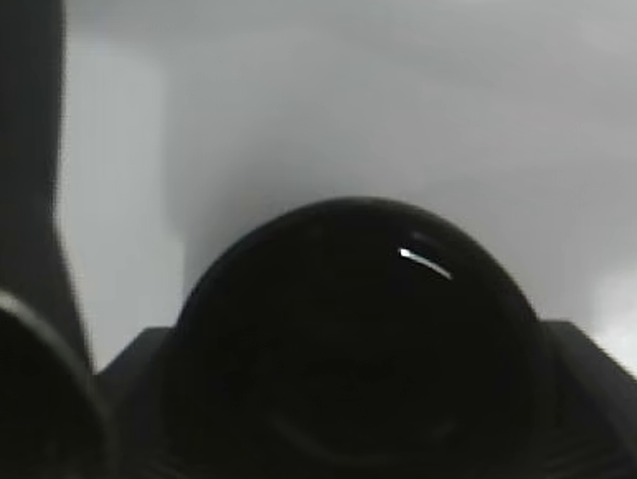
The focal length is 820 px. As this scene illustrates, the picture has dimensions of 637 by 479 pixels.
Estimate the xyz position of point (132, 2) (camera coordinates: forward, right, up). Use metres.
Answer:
(0.120, -0.027, 0.035)

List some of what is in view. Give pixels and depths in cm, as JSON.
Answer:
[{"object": "teacup", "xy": [352, 397], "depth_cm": 13.0}]

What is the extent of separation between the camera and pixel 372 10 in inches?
4.81

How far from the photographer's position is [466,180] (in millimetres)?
128

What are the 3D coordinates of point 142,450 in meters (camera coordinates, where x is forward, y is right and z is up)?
(0.098, -0.020, -0.024)

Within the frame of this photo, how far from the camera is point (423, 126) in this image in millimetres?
126

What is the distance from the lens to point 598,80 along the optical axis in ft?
0.413

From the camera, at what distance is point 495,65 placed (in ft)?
0.409

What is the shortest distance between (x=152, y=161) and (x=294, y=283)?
0.093ft

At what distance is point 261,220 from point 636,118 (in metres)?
0.061

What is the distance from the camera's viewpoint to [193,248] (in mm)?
128

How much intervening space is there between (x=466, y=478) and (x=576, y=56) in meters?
0.065

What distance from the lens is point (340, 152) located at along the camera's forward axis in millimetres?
126

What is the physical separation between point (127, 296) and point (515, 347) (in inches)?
2.34

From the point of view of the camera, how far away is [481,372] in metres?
0.127
